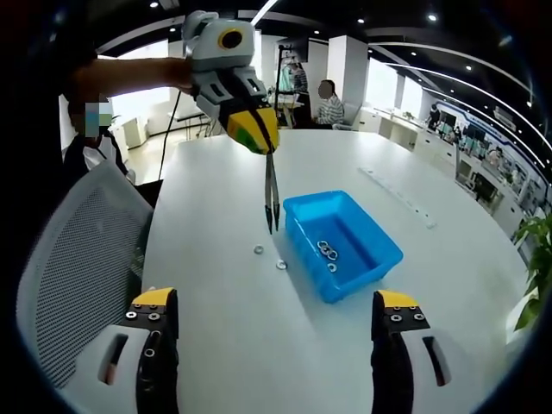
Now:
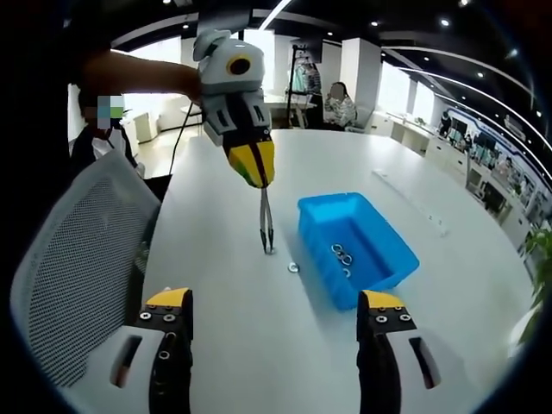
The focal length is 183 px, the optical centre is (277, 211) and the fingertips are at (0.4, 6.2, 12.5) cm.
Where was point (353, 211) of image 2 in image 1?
[338, 209]
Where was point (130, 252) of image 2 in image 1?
[126, 258]
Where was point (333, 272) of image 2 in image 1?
[319, 267]
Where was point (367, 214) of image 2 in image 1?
[352, 211]
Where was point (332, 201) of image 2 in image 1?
[317, 200]
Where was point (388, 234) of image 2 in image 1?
[372, 229]
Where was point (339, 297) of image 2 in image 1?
[325, 290]
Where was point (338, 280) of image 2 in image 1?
[324, 275]
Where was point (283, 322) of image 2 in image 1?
[272, 316]
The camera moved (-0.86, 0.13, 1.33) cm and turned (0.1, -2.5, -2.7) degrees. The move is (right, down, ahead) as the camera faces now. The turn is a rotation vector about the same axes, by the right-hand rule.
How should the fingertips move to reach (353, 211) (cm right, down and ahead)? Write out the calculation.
In image 1: (338, 209)
Lens distortion: small
Corrected for the turn = (338, 209) rotated by (-0.1, 2.5, 2.7) degrees = (347, 212)
Disparity in x = 347 − 353 = -6 px, too small to triangulate
Depth ≈ 30.9 cm
Right of the camera ≈ 13.6 cm
Down from the camera ≈ 0.1 cm
From the fingertips = (right, down, depth) − fingertips = (13.6, 0.1, 30.9) − (0.4, 6.2, 12.5) = (13.2, -6.1, 18.4) cm
If I closed now, would that point be between the fingertips? no
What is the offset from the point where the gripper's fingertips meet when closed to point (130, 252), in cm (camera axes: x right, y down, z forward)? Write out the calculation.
In image 1: (126, 258)
Lens distortion: too large to triangulate
Depth ≈ 22.1 cm
Right of the camera ≈ -24.0 cm
Down from the camera ≈ 6.7 cm
From the fingertips = (right, down, depth) − fingertips = (-24.0, 6.7, 22.1) − (0.4, 6.2, 12.5) = (-24.4, 0.5, 9.6) cm
If I closed now, would that point be between the fingertips? no
